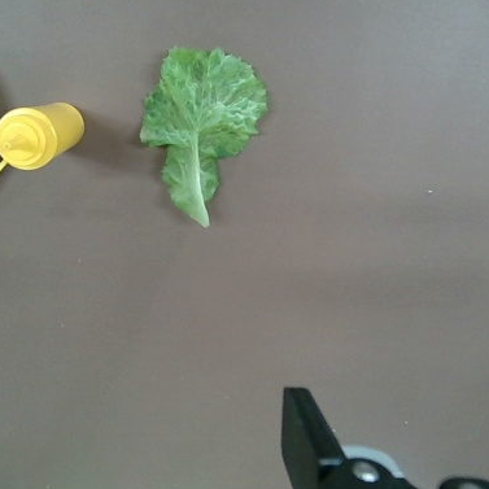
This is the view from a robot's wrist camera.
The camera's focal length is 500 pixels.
[request] Determine how far the end effector tips are from the green lettuce leaf at pixel (x=205, y=107). In centimetres, please.
[reply] approximately 37.0 cm
